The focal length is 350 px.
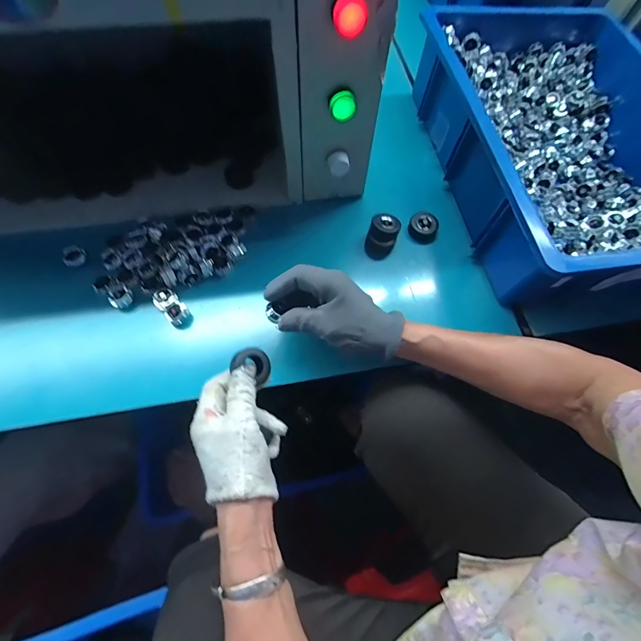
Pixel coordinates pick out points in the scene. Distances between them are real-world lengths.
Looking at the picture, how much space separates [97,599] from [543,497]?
2.636 ft

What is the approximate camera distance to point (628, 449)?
25.0 cm

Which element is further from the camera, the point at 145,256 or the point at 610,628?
the point at 145,256

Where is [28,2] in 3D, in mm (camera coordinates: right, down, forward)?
(-212, -230, 252)

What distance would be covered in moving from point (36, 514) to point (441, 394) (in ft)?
2.378

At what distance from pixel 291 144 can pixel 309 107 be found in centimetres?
4.7

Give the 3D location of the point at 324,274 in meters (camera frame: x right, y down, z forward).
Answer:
(0.004, -0.044, 0.336)

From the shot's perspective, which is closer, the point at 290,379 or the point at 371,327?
the point at 371,327

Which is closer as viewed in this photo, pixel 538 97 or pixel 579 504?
pixel 579 504

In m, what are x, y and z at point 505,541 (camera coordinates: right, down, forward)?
(0.209, 0.250, 0.393)

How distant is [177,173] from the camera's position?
512 millimetres

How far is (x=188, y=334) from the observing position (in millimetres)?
411

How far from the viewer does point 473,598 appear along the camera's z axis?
31.1cm

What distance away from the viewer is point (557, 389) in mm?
320

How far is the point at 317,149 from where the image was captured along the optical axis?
40.9cm

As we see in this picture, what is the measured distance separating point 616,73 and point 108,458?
1.073 m

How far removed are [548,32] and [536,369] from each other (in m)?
0.569

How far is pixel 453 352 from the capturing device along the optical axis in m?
0.335

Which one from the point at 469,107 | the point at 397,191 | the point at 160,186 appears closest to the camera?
the point at 469,107

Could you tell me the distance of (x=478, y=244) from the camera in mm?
434

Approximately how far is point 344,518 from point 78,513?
0.525 metres

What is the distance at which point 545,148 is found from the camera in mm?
512

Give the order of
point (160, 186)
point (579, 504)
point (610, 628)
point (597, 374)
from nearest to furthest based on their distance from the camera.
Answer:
point (610, 628), point (597, 374), point (579, 504), point (160, 186)
